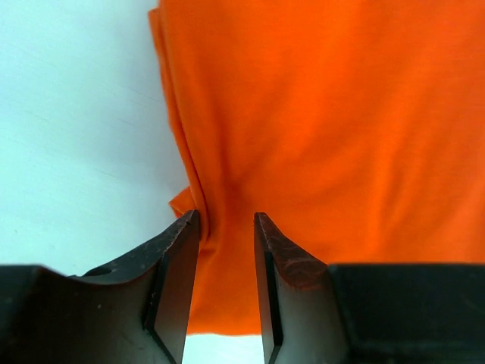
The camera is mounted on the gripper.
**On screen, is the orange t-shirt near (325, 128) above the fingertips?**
yes

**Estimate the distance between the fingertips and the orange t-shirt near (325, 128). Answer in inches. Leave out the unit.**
2.9

